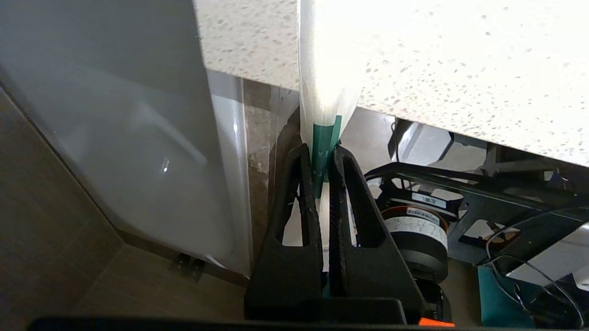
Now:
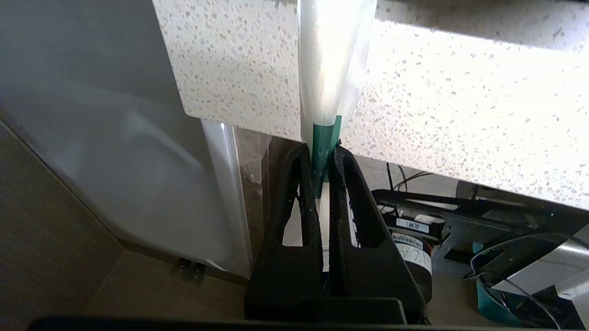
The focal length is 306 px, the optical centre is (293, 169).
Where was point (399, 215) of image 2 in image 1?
[415, 190]
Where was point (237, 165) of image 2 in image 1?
[245, 151]
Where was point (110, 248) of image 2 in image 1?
[109, 240]
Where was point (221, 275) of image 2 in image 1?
[220, 272]
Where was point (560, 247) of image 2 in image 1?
[584, 227]
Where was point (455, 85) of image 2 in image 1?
[490, 25]
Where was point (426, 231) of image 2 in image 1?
[443, 207]
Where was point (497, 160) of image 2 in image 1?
[527, 116]
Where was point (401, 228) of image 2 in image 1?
[417, 202]
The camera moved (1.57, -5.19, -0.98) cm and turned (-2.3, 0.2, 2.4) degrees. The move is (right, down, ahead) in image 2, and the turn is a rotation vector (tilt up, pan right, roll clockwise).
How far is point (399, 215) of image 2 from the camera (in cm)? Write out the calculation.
In image 1: (415, 190)
Lens distortion: small
With the camera's turn undone = (415, 190) rotated by (2.3, -0.2, -2.4) degrees = (414, 173)
Disparity in y = 173 - 215 = -42 px
Pixels from centre = 173 - 169 = 4 px
Depth = (focal length * move down - pixels from centre * move ahead) / disparity = (306 * (-5.19) - 4 * (-0.98)) / (-42) = (-1588.14 - (-3.92)) / (-42) = -1584.22 / (-42) = 37.7 cm
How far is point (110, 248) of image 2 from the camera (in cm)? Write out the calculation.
In image 1: (109, 240)
Lens distortion: small
With the camera's turn undone = (109, 240) rotated by (2.3, -0.2, -2.4) degrees = (112, 235)
Disparity in y = 235 - 248 = -13 px
Pixels from centre = 235 - 169 = 66 px
Depth = (focal length * move down - pixels from centre * move ahead) / disparity = (306 * (-5.19) - 66 * (-0.98)) / (-13) = (-1588.14 - (-64.68)) / (-13) = -1523.46 / (-13) = 117.2 cm
